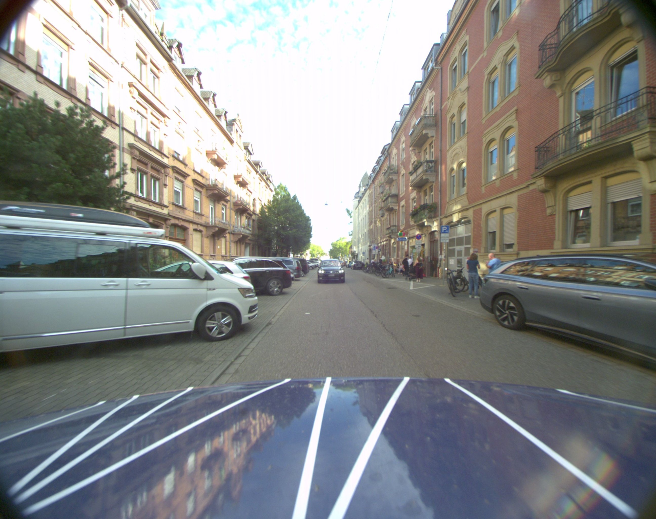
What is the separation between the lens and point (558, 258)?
796cm

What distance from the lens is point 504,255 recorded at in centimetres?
1087

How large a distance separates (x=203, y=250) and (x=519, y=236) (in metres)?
23.4

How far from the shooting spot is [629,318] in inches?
115

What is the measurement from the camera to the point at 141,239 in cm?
381

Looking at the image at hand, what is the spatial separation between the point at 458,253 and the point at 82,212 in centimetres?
1779

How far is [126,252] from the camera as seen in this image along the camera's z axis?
367 cm

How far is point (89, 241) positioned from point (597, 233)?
12.1 m

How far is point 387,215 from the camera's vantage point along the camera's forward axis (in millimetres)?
31338

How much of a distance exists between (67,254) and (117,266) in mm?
588

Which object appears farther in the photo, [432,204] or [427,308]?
[432,204]

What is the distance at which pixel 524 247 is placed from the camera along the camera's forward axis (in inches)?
377

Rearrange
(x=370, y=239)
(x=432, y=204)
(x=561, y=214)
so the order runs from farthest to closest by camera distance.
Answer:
1. (x=370, y=239)
2. (x=432, y=204)
3. (x=561, y=214)

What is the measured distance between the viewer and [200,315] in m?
4.15

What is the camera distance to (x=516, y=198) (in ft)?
32.9

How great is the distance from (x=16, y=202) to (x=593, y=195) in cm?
1613

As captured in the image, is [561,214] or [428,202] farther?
[428,202]

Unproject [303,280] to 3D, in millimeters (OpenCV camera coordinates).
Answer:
(-2110, 1492, 18851)

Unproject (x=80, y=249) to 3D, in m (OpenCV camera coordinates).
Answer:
(-3.69, -0.18, 3.42)

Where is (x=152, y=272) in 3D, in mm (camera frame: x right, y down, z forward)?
(-2863, 163, 3738)

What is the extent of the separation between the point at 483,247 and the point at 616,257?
19.0 ft

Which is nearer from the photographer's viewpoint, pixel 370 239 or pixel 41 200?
pixel 41 200

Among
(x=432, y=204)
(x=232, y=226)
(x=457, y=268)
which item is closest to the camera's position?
(x=457, y=268)
